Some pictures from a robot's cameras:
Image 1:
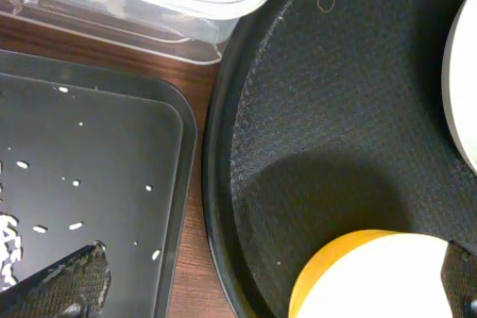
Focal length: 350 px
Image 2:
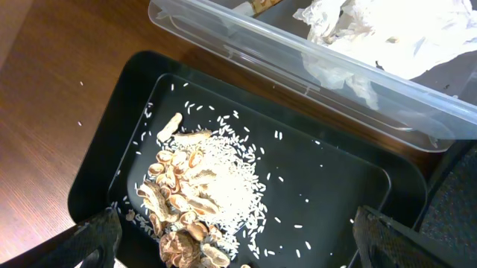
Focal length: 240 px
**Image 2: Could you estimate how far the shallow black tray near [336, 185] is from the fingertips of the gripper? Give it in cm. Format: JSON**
{"answer_cm": 13.7}

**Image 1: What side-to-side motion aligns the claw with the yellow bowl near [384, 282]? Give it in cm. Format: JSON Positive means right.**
{"right_cm": 5.3}

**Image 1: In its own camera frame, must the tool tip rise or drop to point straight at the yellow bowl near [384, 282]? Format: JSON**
{"answer": "down"}

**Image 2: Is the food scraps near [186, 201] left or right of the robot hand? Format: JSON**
{"answer": "left"}

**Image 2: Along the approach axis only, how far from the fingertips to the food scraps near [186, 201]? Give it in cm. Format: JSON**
{"answer_cm": 11.5}

